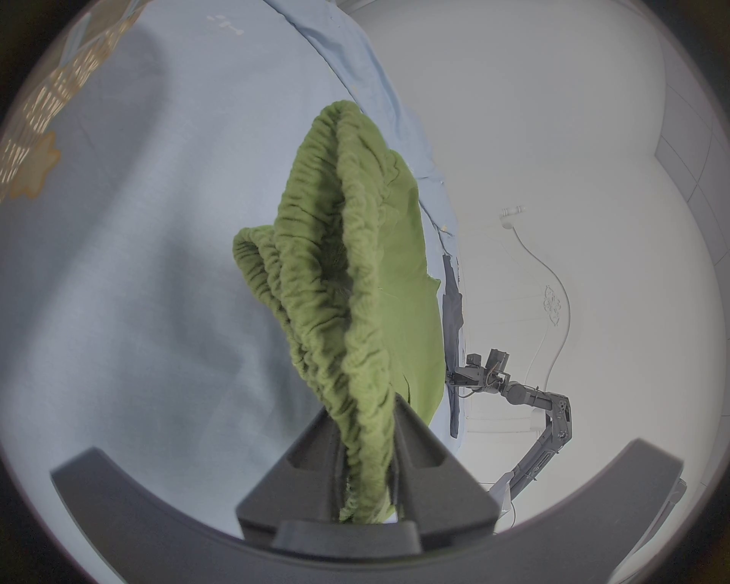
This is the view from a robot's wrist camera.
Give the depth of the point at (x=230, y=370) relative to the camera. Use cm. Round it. 9cm.
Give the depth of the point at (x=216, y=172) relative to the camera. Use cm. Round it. 9cm.
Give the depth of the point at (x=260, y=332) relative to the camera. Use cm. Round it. 11cm.
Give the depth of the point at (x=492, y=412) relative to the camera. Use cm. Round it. 84cm.
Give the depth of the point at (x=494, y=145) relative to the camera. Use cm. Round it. 116cm.
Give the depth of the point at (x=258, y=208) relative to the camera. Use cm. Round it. 12cm.
